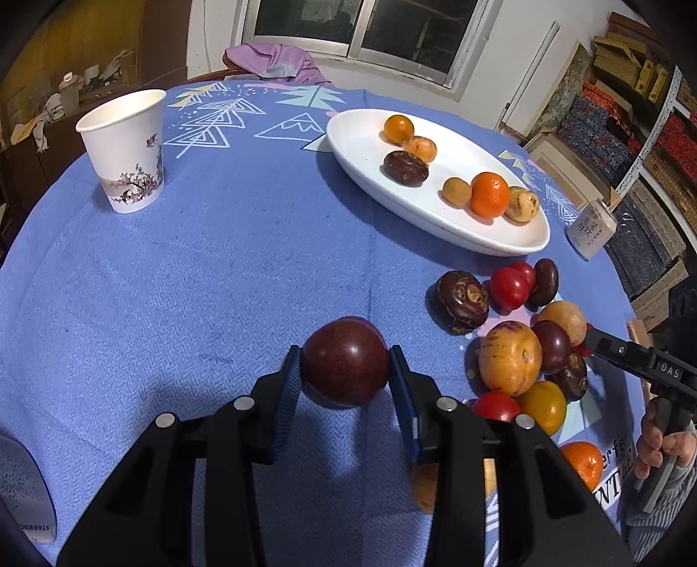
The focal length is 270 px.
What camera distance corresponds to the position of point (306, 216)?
0.620ft

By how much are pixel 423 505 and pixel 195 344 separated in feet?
0.433

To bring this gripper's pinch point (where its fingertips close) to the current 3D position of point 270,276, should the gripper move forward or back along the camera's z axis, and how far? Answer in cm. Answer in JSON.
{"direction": "forward", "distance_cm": 2.3}

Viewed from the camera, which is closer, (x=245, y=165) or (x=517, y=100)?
(x=245, y=165)

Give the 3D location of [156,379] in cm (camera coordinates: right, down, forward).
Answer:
(-9.3, 4.5, 10.2)

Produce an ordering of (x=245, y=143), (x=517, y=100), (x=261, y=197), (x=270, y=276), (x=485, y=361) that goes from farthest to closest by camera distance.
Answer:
1. (x=517, y=100)
2. (x=245, y=143)
3. (x=261, y=197)
4. (x=270, y=276)
5. (x=485, y=361)

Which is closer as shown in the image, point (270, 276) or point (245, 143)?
point (270, 276)

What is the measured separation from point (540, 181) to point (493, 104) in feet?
3.520

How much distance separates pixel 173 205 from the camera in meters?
0.169

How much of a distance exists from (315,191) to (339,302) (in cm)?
10.5

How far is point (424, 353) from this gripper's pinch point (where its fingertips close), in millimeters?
50

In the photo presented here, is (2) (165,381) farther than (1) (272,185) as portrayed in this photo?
No

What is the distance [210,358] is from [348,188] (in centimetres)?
17.4

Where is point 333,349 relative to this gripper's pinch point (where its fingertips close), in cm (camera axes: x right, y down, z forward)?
(-0.4, -1.1, -2.9)

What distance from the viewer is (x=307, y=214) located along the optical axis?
191 millimetres

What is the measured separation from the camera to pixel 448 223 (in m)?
0.161

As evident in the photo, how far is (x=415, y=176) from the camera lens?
0.222 m

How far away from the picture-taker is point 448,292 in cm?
15.2

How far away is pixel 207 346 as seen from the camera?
12.1 centimetres

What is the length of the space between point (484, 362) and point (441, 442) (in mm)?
86

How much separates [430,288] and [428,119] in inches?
16.34

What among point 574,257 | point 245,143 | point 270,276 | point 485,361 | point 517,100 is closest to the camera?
point 485,361

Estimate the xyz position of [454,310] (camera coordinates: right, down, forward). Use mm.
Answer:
(65, 14, 149)

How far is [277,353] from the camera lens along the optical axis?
129 mm

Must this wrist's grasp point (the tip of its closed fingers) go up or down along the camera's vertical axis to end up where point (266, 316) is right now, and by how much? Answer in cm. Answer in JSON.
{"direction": "up", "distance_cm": 1.9}

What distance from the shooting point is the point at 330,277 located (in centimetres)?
16.3

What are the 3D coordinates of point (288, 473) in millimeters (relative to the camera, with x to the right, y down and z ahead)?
(-25, 82, 96)
